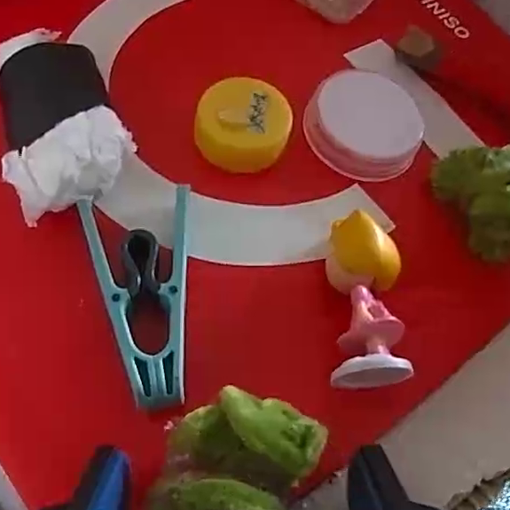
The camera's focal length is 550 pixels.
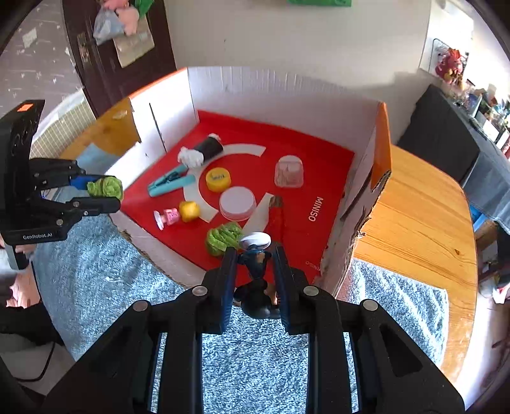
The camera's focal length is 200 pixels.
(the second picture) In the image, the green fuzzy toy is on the left.
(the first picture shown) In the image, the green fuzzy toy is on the right.
